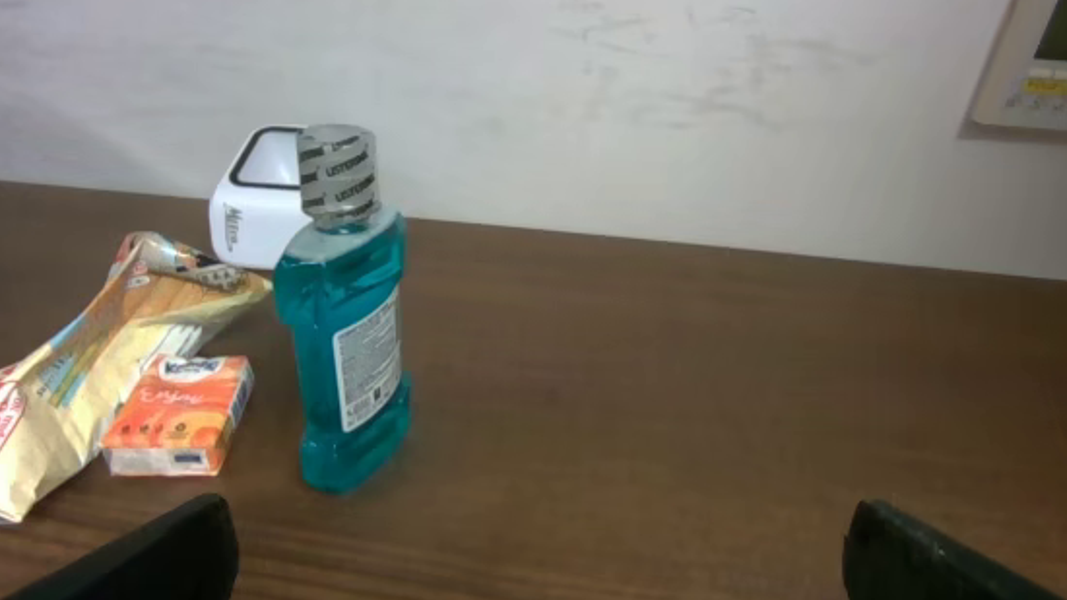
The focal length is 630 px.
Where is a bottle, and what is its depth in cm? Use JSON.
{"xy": [342, 263], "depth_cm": 26.3}
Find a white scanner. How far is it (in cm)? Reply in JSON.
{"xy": [257, 214], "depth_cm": 49.8}
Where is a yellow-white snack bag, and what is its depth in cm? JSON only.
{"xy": [14, 424], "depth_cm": 28.7}
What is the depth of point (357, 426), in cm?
30.7
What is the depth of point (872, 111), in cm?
55.1
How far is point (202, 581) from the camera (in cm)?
8.5
